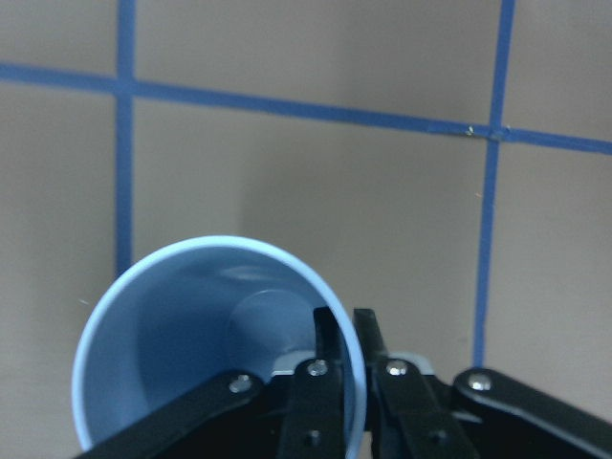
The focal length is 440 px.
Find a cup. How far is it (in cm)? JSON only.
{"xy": [192, 324], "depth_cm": 20.2}
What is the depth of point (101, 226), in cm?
25.9
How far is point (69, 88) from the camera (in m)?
0.249
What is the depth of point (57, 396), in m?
0.258
